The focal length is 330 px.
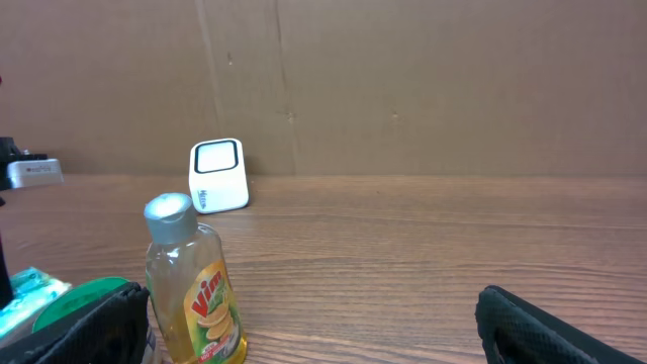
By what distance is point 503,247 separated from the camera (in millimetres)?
403

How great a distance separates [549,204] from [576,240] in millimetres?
93

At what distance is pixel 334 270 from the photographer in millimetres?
390

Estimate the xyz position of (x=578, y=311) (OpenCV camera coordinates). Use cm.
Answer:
(24.5, 12.5, 30.8)

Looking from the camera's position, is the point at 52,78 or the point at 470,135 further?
the point at 52,78

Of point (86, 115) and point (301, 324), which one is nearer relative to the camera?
point (301, 324)

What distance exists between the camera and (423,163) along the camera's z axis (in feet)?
1.99

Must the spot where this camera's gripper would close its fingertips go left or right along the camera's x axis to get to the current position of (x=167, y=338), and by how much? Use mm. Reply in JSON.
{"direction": "left", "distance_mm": 116}

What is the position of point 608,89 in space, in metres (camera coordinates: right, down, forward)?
(0.442, -0.140, 0.499)

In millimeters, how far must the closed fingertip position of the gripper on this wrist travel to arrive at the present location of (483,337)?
48

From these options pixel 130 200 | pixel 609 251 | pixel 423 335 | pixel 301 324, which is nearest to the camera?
pixel 423 335

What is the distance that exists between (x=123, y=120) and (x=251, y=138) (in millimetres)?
288

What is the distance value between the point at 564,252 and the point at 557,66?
294 mm

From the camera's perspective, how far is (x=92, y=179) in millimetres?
727

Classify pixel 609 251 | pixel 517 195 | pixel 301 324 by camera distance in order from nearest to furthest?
pixel 301 324 → pixel 609 251 → pixel 517 195

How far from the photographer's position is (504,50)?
50.4cm

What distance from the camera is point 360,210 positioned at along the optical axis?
51.3 cm

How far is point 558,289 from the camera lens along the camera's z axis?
336 mm

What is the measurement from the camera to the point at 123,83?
0.66 m

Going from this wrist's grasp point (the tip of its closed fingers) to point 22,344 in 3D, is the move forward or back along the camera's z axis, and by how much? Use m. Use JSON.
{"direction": "back", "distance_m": 0.032}

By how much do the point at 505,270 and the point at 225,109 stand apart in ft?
1.75

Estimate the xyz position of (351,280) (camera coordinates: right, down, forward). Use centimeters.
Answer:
(3.5, 11.3, 37.2)

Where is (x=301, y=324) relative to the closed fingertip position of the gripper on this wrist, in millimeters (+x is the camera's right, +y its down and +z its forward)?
(-18, 106, 227)

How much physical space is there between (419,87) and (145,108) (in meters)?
0.54

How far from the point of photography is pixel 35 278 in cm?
28.9

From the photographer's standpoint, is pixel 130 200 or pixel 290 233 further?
pixel 130 200

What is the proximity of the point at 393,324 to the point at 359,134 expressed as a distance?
36.8 centimetres
